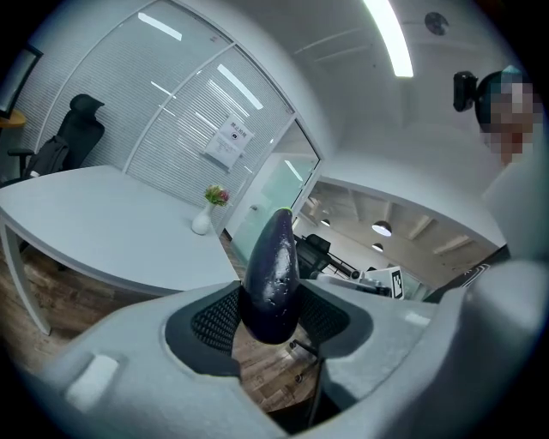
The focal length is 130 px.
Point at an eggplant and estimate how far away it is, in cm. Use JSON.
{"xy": [272, 270], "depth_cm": 10.4}
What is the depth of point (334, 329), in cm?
6.3
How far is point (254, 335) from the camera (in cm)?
9.0
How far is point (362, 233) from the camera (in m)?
4.846
